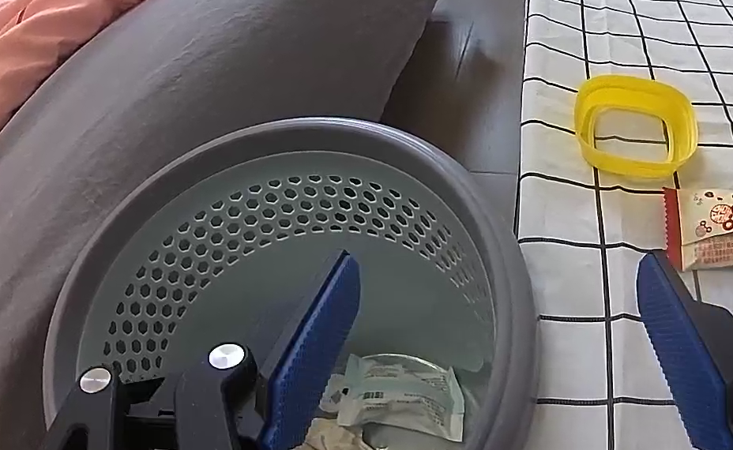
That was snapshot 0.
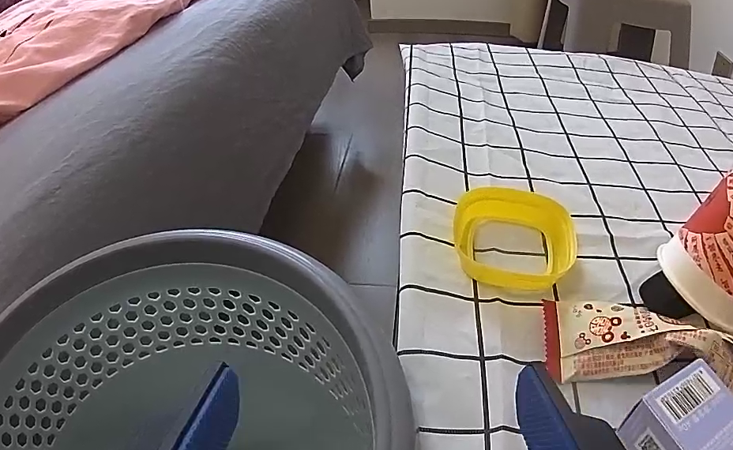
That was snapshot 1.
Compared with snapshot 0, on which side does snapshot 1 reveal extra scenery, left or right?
Right.
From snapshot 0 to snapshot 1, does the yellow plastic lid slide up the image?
No.
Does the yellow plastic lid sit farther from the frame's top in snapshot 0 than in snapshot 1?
No.
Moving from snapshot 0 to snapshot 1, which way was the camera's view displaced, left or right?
Right.
